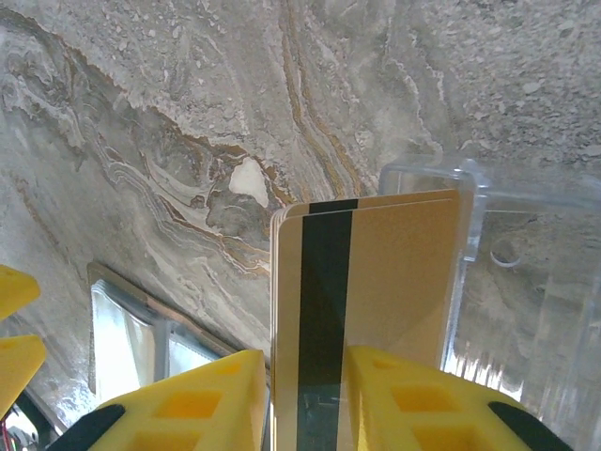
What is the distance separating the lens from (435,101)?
10.9 cm

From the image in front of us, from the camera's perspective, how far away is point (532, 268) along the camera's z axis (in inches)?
4.16

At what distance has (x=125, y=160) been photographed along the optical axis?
19.5 centimetres

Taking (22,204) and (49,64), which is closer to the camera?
(49,64)

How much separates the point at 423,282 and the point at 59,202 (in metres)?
0.245

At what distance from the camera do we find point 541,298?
0.349 feet

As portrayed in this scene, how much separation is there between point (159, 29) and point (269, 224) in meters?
0.100

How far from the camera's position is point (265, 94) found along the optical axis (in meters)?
0.140

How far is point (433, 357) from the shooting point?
4.08 inches

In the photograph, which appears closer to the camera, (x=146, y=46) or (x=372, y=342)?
(x=372, y=342)

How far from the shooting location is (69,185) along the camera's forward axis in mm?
231

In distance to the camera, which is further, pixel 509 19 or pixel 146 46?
pixel 146 46

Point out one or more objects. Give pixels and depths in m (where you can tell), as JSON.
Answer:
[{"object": "clear plastic case", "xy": [535, 310]}, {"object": "marble-look tabletop", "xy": [141, 113], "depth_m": 0.180}]

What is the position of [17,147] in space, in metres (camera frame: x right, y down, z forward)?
(-0.201, -0.056, 0.257)

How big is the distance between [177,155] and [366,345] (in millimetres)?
127

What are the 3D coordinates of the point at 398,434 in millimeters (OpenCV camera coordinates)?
(15, 32, 55)

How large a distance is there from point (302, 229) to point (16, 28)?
0.841 feet

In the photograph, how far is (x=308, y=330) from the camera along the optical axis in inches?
3.36
